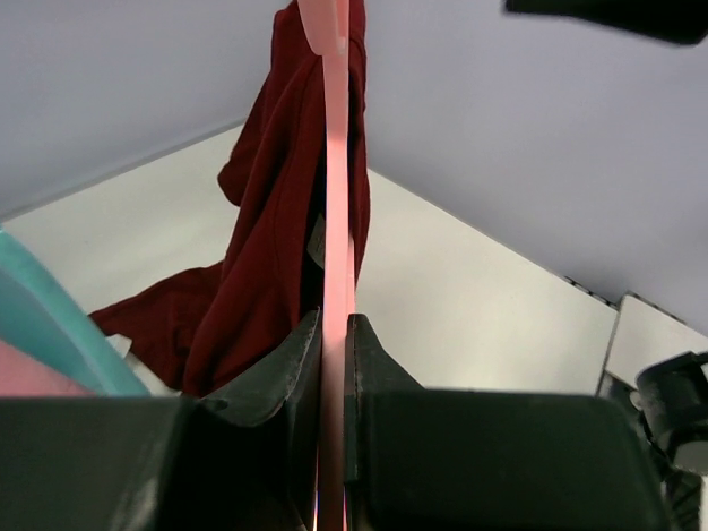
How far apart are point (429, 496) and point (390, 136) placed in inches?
31.46

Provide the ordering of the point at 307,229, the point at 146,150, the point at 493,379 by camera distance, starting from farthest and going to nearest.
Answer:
the point at 146,150
the point at 493,379
the point at 307,229

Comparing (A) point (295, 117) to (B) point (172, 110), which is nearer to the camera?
(A) point (295, 117)

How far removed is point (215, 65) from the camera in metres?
0.72

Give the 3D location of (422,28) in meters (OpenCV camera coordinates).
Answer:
(0.103, -0.358, 0.670)

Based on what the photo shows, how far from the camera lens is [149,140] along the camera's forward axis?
689 mm

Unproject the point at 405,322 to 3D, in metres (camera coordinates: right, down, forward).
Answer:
(0.065, 0.072, 0.560)

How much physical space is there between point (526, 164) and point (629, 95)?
158 mm

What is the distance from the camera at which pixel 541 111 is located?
25.08 inches

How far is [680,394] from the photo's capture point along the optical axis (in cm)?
39.6

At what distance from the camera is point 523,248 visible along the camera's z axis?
0.76 meters

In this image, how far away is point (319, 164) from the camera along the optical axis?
6.84 inches

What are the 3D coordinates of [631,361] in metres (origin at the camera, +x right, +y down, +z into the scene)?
(0.375, 0.130, 0.593)

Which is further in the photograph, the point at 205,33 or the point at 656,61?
the point at 205,33

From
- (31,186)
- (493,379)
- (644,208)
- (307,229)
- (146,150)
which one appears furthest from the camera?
(146,150)

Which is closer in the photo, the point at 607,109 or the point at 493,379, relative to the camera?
the point at 493,379

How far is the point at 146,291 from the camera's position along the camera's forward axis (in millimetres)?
499

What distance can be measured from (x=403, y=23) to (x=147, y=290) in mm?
539

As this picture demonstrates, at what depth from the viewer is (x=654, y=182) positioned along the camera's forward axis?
60.3cm

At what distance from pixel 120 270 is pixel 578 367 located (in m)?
0.58

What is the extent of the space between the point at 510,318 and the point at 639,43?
37.3cm

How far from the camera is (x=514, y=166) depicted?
69.7 cm

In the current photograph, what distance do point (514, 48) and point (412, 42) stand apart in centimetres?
15.7
